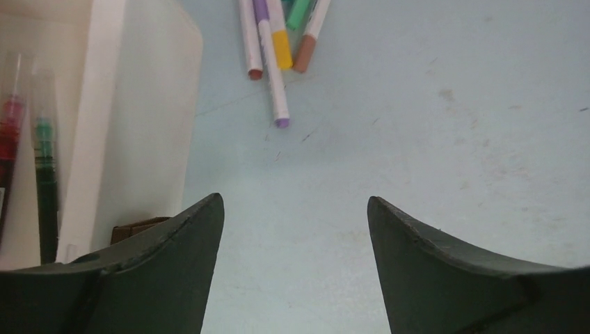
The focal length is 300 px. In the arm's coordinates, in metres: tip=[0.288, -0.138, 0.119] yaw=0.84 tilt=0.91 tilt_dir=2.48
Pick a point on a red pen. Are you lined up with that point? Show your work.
Red pen: at (19, 62)
Spot straight below the gripper: (305, 191)
Offset right in the picture ~ -0.171 m
Offset up in the picture ~ 0.083 m
Picture right, in the arm's axes = (cos(yaw), sin(yaw)) = (cos(0.84), sin(0.84)) = (0.667, 0.745)
Picture up, in the arm's axes = (-sin(yaw), cos(yaw)) = (-0.745, 0.667)
Move = offset right * picture right + offset up * picture up = -0.171 * (0.667, 0.745) + 0.083 * (-0.745, 0.667) = (-0.176, -0.072) m
Goal = tip + move = (0.288, -0.138) + (-0.176, -0.072) = (0.112, -0.210) m
Length of the move = sqrt((-0.176)**2 + (-0.072)**2) = 0.190 m
Lined up (within 0.02 m)? 0.190 >= 0.02, so no
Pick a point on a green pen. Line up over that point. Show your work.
Green pen: at (298, 19)
Spot straight below the gripper: (305, 191)
Offset right in the picture ~ -0.005 m
Offset up in the picture ~ 0.147 m
Picture right, in the arm's axes = (cos(yaw), sin(yaw)) = (cos(0.84), sin(0.84)) = (0.667, 0.745)
Picture up, in the arm's axes = (-sin(yaw), cos(yaw)) = (-0.745, 0.667)
Move = offset right * picture right + offset up * picture up = -0.005 * (0.667, 0.745) + 0.147 * (-0.745, 0.667) = (-0.113, 0.094) m
Goal = tip + move = (0.288, -0.138) + (-0.113, 0.094) = (0.175, -0.044) m
Length of the move = sqrt((-0.113)**2 + 0.094**2) = 0.147 m
Lined up before moving (within 0.02 m)? 0.147 >= 0.02, so no
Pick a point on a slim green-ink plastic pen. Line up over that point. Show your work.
Slim green-ink plastic pen: at (44, 79)
Spot straight below the gripper: (305, 191)
Offset right in the picture ~ -0.159 m
Offset up in the picture ~ 0.074 m
Picture right, in the arm's axes = (cos(yaw), sin(yaw)) = (cos(0.84), sin(0.84)) = (0.667, 0.745)
Picture up, in the arm's axes = (-sin(yaw), cos(yaw)) = (-0.745, 0.667)
Move = offset right * picture right + offset up * picture up = -0.159 * (0.667, 0.745) + 0.074 * (-0.745, 0.667) = (-0.161, -0.069) m
Goal = tip + move = (0.288, -0.138) + (-0.161, -0.069) = (0.127, -0.207) m
Length of the move = sqrt((-0.161)**2 + (-0.069)**2) = 0.175 m
Lined up before moving (within 0.02 m)? 0.175 >= 0.02, so no
